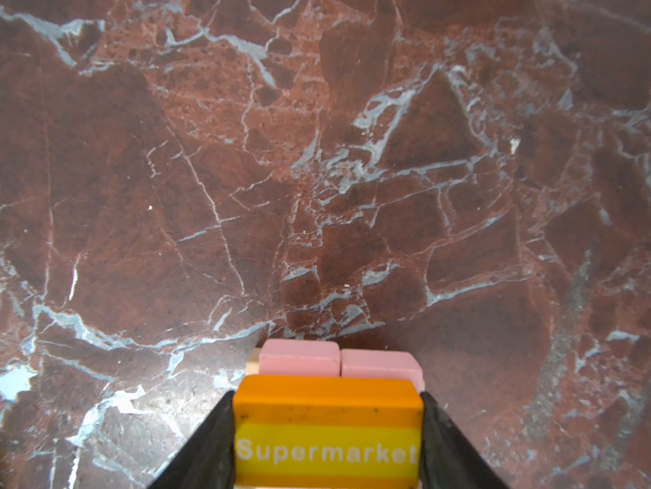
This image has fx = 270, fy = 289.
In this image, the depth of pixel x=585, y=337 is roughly 5.2 in.
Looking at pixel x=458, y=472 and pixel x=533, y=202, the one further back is pixel x=533, y=202.
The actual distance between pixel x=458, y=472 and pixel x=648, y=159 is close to 6.2 in.
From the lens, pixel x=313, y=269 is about 5.0 in away.
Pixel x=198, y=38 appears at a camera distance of 4.8 in.
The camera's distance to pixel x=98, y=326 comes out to 5.0 in.
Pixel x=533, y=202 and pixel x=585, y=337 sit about 2.6 in from each other.
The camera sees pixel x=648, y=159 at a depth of 5.0 in.
